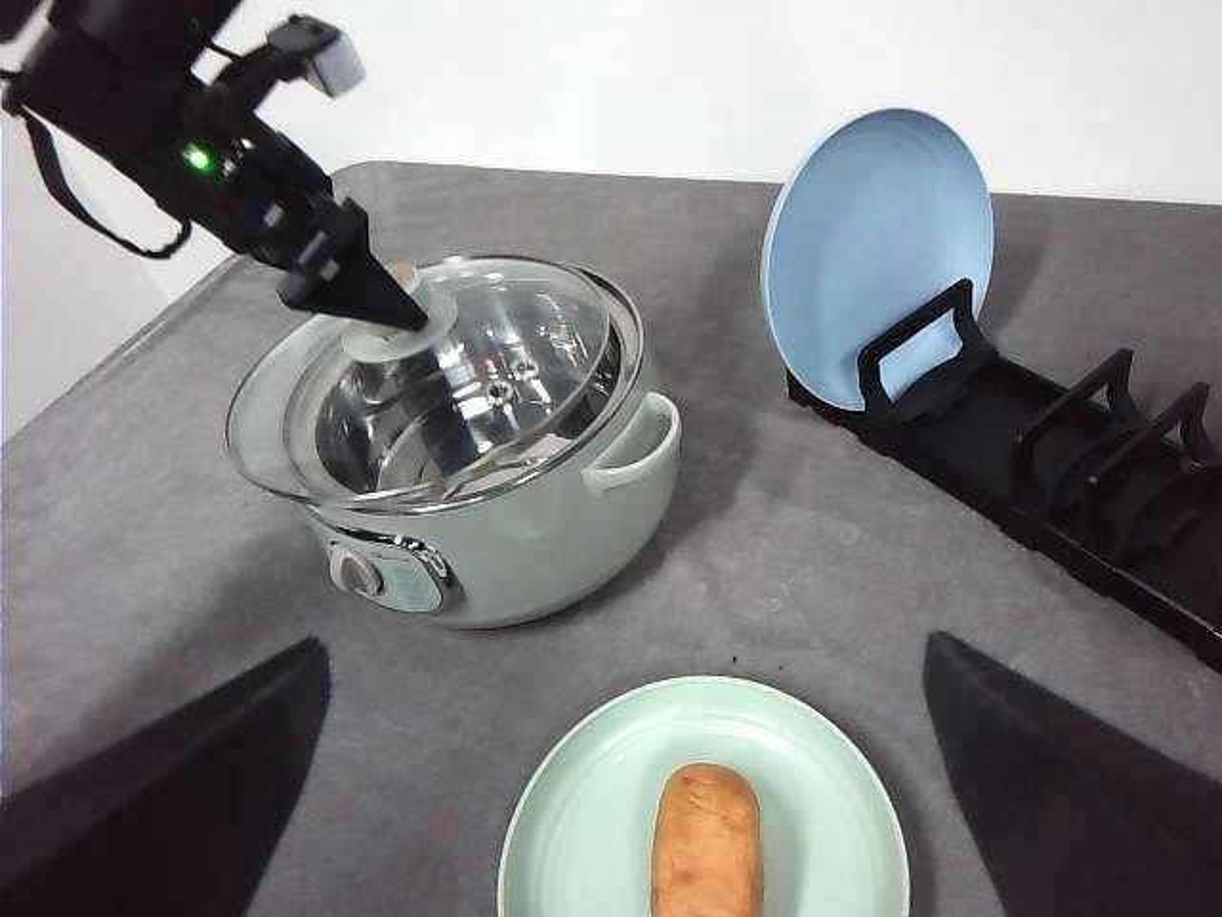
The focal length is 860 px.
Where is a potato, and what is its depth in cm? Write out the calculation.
Pixel: (707, 837)
Edges: (655, 839), (758, 839)
Size in the image = 758 - 655 = 103 px
Physical size ~ 4.8 cm
Distance = focal length * physical size / size in the image = 860 * 4.8 / 103 = 40.1 cm
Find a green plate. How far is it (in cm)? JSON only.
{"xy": [575, 841], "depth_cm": 45.9}
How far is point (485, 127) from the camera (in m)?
1.01
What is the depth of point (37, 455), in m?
0.82
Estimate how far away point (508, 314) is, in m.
0.63
